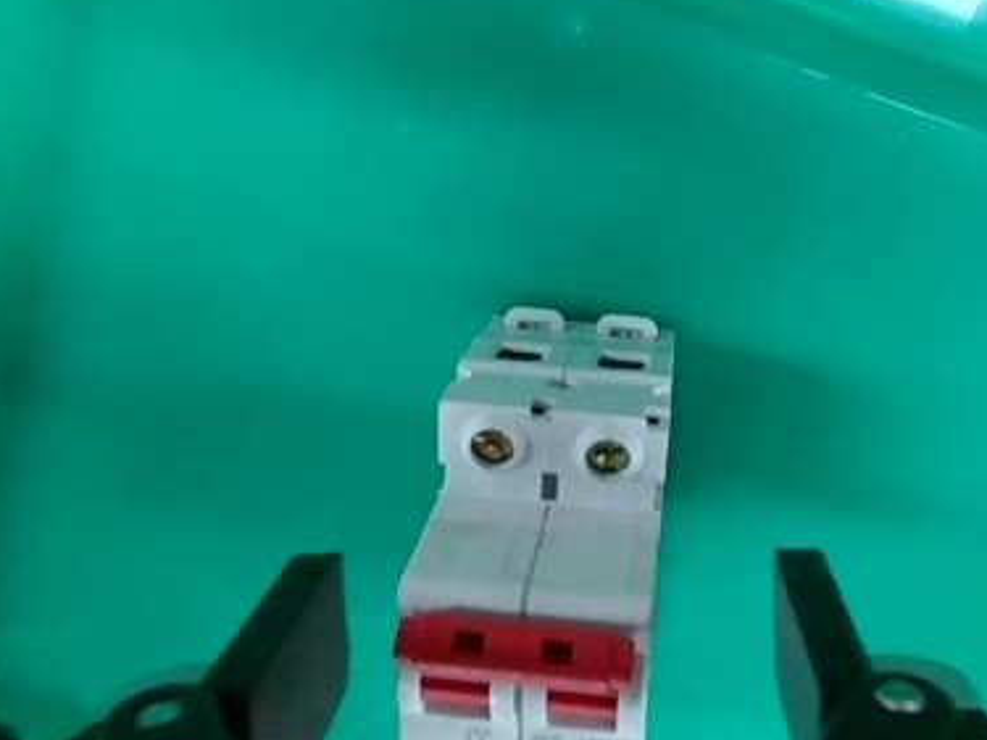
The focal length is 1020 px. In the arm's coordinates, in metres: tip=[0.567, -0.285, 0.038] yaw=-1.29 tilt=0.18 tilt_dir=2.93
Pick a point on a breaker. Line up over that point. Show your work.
Breaker: pixel (535, 633)
Spot straight below the gripper: (557, 591)
Error right in the image ~ 0.002 m
Error up in the image ~ 0.014 m, ignoring height (the point only appears below the landing spot because of the viewpoint)
Image right, in the arm's axes = (cos(yaw), sin(yaw)) = (cos(-1.29), sin(-1.29)) = (0.277, -0.961)
Image up, in the arm's axes = (-sin(yaw), cos(yaw)) = (0.961, 0.277)
Move = error right * image right + error up * image up = 0.002 * (0.277, -0.961) + 0.014 * (0.961, 0.277) = (0.014, 0.002) m
New position = tip + move = (0.567, -0.285) + (0.014, 0.002) = (0.581, -0.283) m
Length of the move = sqrt(0.014**2 + 0.002**2) = 0.014 m
Lined up before the move (within 0.02 m)? 0.014 < 0.02, so yes
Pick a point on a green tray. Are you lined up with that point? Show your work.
Green tray: pixel (175, 111)
Spot straight below the gripper: (557, 591)
Error right in the image ~ -0.076 m
Error up in the image ~ 0.071 m
Image right, in the arm's axes = (cos(yaw), sin(yaw)) = (cos(-1.29), sin(-1.29)) = (0.277, -0.961)
Image up, in the arm's axes = (-sin(yaw), cos(yaw)) = (0.961, 0.277)
Move = error right * image right + error up * image up = -0.076 * (0.277, -0.961) + 0.071 * (0.961, 0.277) = (0.047, 0.093) m
New position = tip + move = (0.567, -0.285) + (0.047, 0.093) = (0.614, -0.192) m
Length of the move = sqrt(0.047**2 + 0.093**2) = 0.104 m
Lined up (within 0.02 m)? 0.104 >= 0.02, so no
